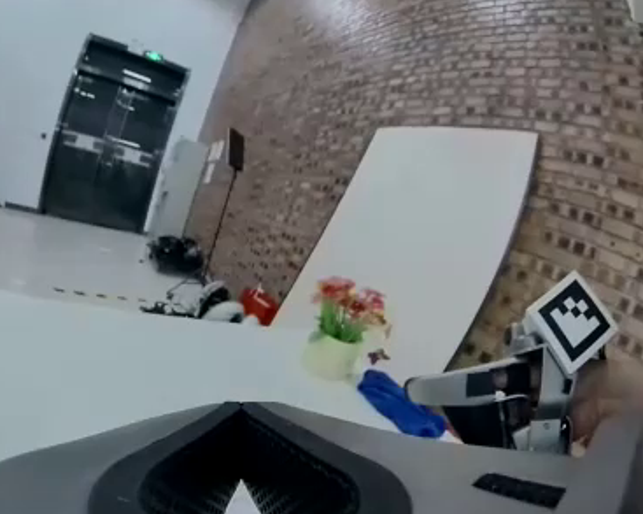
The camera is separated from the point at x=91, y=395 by 198mm.
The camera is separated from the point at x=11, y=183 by 2272mm.
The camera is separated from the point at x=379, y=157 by 1539mm.
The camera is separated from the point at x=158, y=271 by 2774mm.
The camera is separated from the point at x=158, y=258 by 2780mm.
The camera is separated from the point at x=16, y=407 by 121mm.
